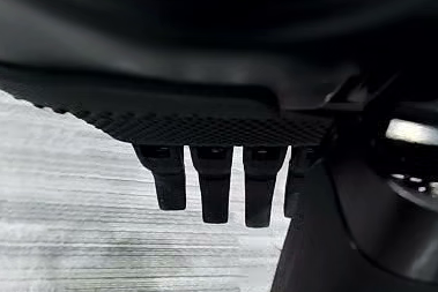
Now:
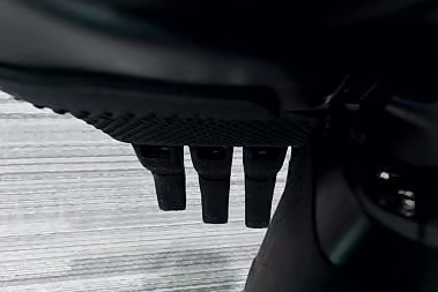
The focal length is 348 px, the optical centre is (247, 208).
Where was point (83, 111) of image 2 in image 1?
on the gripper
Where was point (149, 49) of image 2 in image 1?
on the gripper
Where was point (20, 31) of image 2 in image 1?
on the gripper
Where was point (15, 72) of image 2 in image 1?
on the gripper
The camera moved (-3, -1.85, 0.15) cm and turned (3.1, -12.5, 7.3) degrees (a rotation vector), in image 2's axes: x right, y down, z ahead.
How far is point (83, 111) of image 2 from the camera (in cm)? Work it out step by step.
Match in image 1: it moves with the camera, so can't triangulate
Depth by eye ≈ 6.4 cm
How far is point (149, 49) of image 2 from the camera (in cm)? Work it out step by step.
Match in image 1: it moves with the camera, so can't triangulate
Depth by eye ≈ 4.9 cm
